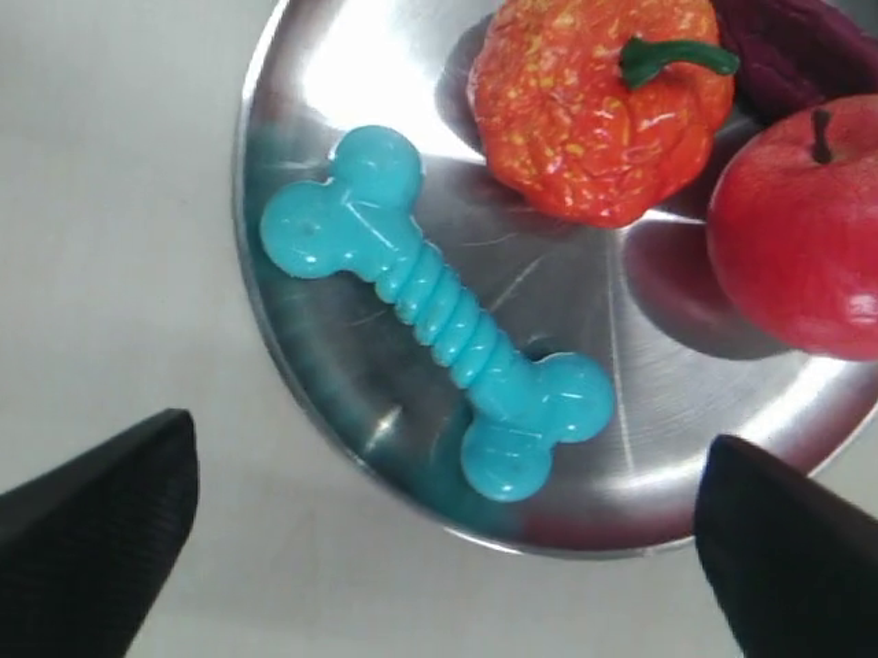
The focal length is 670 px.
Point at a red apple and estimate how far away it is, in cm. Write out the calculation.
Position in the image: (793, 204)
Opposite edges: (792, 115), (792, 346)
Apparent span = 346 - 115 = 231 px
Actual span ≈ 7.4 cm
Distance = focal length · actual span / apparent span = 670 · 7.4 / 231 = 21.5 cm
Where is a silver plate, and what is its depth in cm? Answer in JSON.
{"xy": [629, 298], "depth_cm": 25.6}
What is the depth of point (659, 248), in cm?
25.6
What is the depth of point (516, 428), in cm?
23.0
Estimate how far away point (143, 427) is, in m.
0.107
